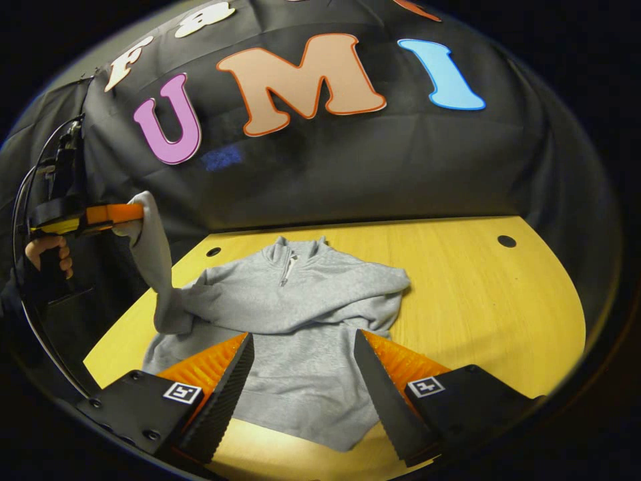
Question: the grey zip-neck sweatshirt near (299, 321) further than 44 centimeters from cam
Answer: no

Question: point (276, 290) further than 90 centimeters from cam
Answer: no

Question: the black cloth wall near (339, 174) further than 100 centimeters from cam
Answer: no

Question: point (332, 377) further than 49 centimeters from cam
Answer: no

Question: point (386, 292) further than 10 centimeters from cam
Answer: yes

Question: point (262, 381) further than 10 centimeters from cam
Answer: yes

